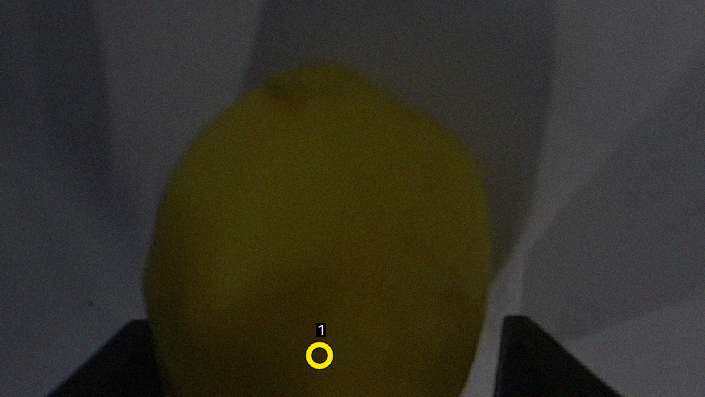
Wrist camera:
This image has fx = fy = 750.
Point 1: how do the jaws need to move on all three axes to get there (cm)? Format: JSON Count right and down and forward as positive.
{"right_cm": -0.1, "down_cm": -1.4, "forward_cm": -1.5}
